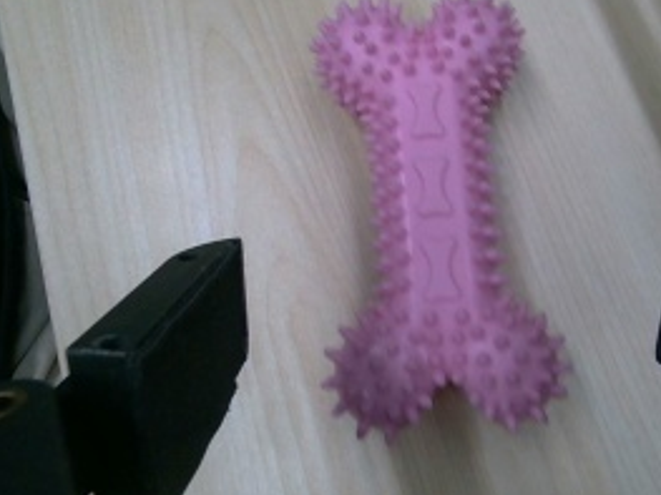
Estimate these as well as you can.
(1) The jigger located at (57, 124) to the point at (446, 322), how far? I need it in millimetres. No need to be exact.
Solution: not found
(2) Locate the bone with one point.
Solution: (433, 197)
